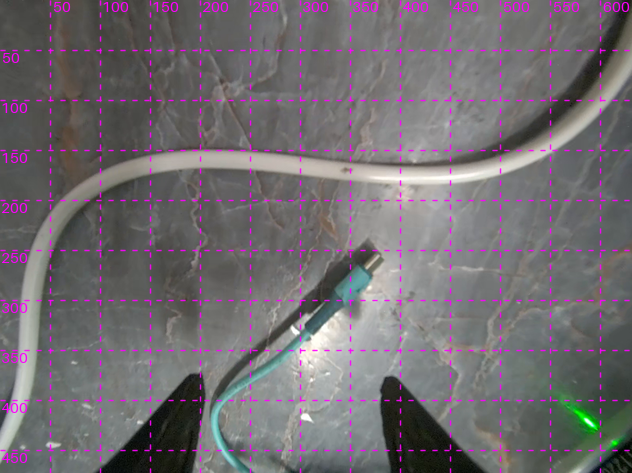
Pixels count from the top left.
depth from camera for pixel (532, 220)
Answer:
105 millimeters
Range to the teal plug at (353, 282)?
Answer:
102 millimeters
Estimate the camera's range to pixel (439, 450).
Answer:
65 millimeters
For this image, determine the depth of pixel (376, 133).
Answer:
88 millimeters
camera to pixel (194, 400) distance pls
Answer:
76 millimeters
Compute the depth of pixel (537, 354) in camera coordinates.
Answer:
131 millimeters
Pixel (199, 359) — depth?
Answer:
112 millimeters
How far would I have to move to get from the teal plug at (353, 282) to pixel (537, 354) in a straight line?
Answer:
99 millimeters
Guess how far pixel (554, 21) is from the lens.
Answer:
83 millimeters
